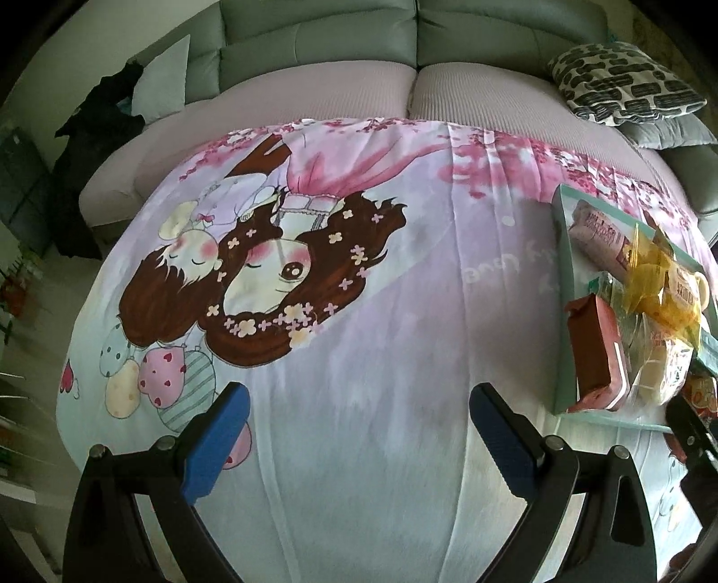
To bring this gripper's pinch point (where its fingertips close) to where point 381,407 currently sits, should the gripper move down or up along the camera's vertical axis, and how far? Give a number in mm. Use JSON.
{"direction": "down", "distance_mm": 30}

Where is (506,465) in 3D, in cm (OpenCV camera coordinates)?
(5.0, 5.3, 7.2)

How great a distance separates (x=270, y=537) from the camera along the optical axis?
134mm

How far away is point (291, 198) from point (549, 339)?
0.28 meters

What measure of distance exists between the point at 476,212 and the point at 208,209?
11.67 inches

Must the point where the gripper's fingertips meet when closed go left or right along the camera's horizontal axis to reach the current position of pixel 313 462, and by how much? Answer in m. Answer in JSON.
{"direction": "left", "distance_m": 0.029}

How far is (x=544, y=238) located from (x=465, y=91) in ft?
1.38

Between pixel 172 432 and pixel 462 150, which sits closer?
pixel 172 432

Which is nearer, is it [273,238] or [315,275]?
[315,275]

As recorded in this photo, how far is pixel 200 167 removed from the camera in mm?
348

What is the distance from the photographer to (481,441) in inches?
5.94

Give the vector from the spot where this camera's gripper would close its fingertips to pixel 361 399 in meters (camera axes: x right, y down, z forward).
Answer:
(0.003, 0.026, 0.046)

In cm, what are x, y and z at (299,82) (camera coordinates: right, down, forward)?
(-15.3, -59.2, 53.0)

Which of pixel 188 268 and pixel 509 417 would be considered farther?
pixel 188 268

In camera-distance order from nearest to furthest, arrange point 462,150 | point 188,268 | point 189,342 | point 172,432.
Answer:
point 172,432, point 189,342, point 188,268, point 462,150

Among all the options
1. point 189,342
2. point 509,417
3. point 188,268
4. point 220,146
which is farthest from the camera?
point 220,146

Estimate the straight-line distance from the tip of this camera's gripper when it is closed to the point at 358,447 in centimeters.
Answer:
6.3

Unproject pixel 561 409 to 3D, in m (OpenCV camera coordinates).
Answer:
(0.138, 0.068, 0.140)

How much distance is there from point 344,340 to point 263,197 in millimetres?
196

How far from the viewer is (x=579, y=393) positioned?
117mm

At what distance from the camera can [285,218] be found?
0.26 metres

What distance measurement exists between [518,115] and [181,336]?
1.969ft

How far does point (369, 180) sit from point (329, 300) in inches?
5.90

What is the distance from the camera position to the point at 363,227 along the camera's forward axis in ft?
0.80

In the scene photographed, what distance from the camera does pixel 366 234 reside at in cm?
24.0

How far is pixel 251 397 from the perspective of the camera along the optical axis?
0.608ft

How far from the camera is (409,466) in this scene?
0.497 ft
